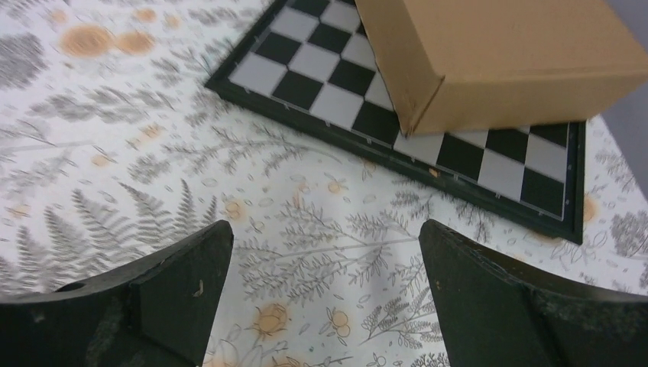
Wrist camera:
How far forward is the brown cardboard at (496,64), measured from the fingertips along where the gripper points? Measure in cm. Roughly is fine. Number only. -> 13
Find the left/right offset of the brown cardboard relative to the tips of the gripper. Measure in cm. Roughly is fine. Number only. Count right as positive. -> 12
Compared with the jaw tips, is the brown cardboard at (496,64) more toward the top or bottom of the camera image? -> top
